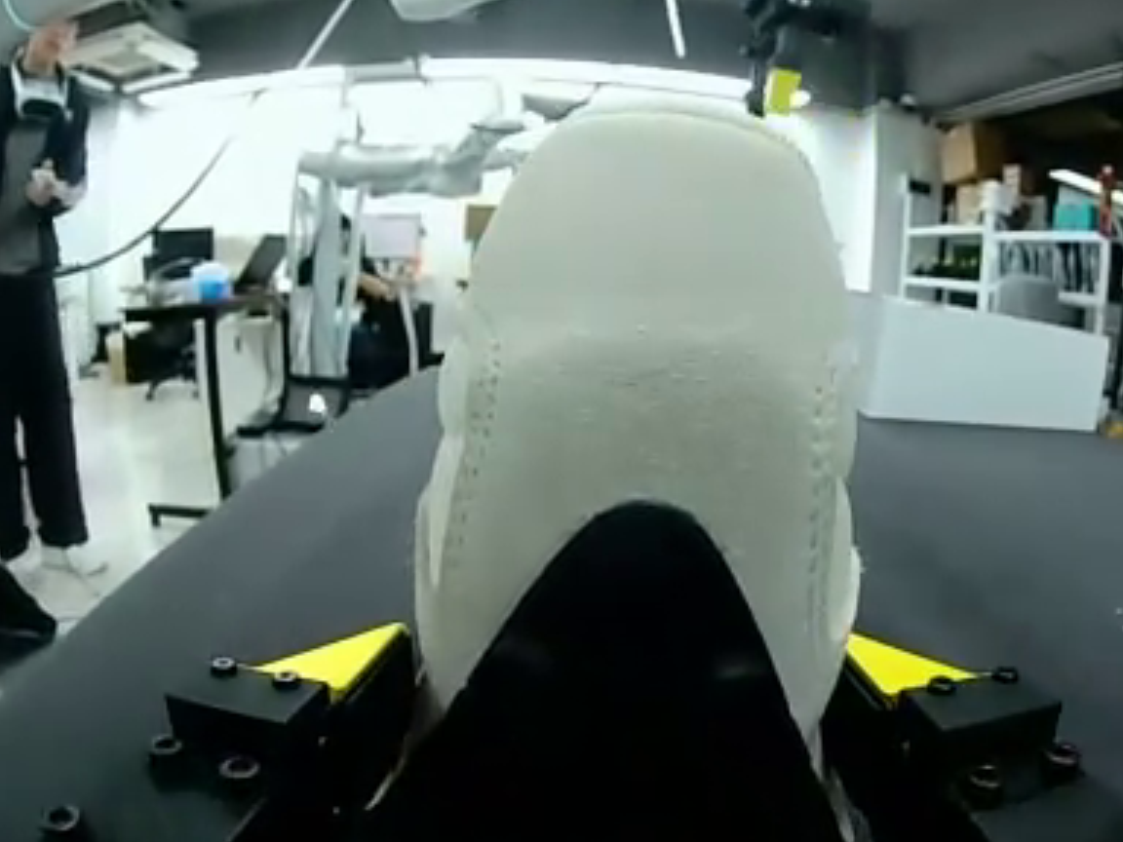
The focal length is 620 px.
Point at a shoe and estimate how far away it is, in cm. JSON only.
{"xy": [630, 366], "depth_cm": 7.3}
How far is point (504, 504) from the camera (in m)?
0.077
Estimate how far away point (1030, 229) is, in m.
3.345
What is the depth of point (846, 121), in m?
4.563
